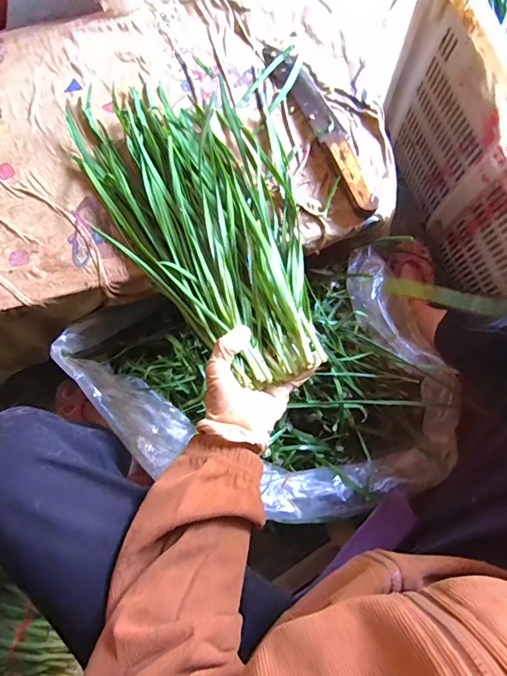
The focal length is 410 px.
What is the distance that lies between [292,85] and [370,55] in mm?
552

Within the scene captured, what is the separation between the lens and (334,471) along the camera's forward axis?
0.577m

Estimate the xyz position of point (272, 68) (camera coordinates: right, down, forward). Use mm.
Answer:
(26, -368, 562)

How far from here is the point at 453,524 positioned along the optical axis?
427 mm

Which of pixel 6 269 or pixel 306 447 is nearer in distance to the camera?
pixel 6 269

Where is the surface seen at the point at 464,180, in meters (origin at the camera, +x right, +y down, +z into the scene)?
(0.331, -0.247, 0.644)

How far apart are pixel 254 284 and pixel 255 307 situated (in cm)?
2.5

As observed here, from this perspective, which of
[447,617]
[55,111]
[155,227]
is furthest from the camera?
[55,111]

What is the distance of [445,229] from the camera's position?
72.9 cm

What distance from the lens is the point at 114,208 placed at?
0.466 meters

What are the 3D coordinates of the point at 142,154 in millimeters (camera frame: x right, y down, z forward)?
(-139, -231, 516)

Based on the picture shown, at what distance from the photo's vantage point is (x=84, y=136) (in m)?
0.536

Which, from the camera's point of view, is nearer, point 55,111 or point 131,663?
point 131,663

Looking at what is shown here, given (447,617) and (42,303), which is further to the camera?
(42,303)

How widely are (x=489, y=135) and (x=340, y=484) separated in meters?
0.522

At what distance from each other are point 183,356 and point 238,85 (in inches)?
15.14

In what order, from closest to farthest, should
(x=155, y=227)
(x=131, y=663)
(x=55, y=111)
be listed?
(x=131, y=663) < (x=155, y=227) < (x=55, y=111)

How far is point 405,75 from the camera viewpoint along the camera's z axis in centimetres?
72.0

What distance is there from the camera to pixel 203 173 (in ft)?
1.670

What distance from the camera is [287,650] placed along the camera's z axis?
23.2cm

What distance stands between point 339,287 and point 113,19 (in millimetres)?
498

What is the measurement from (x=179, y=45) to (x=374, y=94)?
49.6cm

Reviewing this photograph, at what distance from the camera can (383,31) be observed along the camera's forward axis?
0.962 m
